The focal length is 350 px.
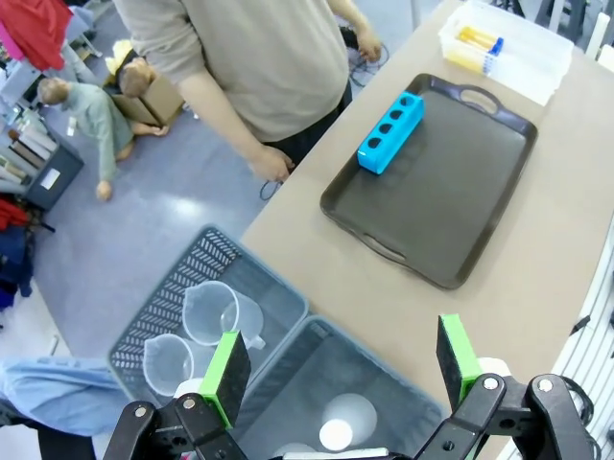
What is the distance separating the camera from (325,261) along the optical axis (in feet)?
1.980

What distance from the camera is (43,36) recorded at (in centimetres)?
149.0

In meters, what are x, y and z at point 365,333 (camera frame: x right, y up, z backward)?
(0.090, -0.159, -0.544)

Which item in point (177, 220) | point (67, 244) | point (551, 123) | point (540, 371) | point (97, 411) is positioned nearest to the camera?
point (540, 371)

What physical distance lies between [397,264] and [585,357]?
0.478 m

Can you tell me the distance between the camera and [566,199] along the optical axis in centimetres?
53.1

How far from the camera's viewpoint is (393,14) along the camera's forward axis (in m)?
2.084

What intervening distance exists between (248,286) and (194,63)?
1.395 ft

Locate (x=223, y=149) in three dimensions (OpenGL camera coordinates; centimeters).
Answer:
(-51.3, 50.9, -198.5)

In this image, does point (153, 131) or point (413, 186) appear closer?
point (413, 186)

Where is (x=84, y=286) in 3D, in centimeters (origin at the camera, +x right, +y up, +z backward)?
(-143.1, -32.1, -188.6)

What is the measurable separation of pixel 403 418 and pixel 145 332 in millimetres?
444

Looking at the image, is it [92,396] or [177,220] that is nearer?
[92,396]

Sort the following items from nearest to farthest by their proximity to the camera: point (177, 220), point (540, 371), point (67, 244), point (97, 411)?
point (540, 371) < point (97, 411) < point (177, 220) < point (67, 244)

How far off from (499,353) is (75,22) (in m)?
3.866

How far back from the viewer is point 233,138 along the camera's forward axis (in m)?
0.707

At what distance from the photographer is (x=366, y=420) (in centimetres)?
47.0

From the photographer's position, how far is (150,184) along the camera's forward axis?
6.680ft

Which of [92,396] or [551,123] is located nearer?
[551,123]

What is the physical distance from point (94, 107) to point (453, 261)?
2159mm

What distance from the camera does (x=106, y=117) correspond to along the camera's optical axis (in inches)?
72.49

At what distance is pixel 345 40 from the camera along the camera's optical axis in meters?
1.941

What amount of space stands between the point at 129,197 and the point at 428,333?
2.076 metres
